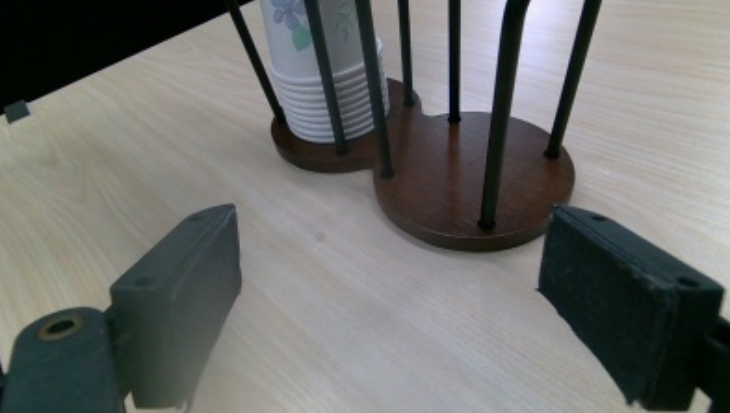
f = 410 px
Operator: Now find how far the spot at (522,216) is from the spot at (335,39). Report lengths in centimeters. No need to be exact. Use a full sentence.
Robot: Between the spot at (335,39) and the spot at (522,216), the distance is 13 centimeters.
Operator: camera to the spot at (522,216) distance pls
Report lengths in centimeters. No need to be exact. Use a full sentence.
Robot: The z-distance from the camera to the spot at (522,216) is 20 centimeters.
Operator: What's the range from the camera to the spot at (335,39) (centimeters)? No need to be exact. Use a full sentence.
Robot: The spot at (335,39) has a depth from the camera of 22 centimeters.
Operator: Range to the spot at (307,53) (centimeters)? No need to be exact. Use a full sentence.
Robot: The spot at (307,53) is at a depth of 22 centimeters.
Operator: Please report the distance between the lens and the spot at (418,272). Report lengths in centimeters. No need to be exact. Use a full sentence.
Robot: The spot at (418,272) lies at roughly 19 centimeters from the camera.
